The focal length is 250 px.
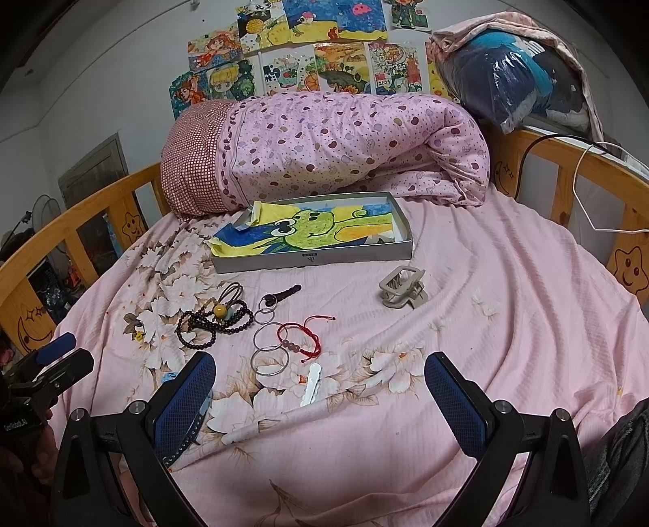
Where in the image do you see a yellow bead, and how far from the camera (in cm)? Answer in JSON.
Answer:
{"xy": [220, 309], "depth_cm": 31.5}

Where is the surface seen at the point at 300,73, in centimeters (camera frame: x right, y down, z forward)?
(-9.5, -103.2, 91.3)

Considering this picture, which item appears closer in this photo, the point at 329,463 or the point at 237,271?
the point at 329,463

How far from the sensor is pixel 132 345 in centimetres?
29.6

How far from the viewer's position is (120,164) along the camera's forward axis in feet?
3.604

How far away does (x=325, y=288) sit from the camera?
1.158 ft

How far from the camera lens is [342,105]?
0.528 m

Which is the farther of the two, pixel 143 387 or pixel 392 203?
pixel 392 203

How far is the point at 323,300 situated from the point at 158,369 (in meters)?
0.242

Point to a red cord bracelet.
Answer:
(301, 337)

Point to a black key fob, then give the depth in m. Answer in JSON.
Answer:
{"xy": [284, 293], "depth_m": 0.355}

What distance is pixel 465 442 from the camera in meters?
0.063

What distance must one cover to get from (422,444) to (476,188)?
53.3cm

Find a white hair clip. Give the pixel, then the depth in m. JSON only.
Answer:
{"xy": [311, 383], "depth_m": 0.235}

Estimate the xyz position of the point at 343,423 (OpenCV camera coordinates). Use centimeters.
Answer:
(2.1, 12.5, 19.6)

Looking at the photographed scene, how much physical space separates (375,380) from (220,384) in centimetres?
16.3

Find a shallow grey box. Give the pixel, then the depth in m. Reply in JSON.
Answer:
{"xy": [311, 257], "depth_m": 0.389}

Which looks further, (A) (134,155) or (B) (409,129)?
(A) (134,155)

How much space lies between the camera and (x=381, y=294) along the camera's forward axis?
1.067ft

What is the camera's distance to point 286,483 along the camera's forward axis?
6.04 inches

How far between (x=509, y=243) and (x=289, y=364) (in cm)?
39.9

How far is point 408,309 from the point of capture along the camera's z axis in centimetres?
29.3

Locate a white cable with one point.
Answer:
[574, 182]
